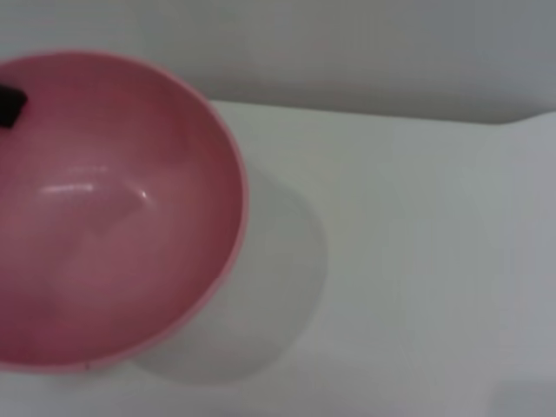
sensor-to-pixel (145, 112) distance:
34.0 centimetres
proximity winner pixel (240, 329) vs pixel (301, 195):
Pixel (240, 329)
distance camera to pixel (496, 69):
38.1 centimetres
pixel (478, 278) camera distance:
31.1 centimetres
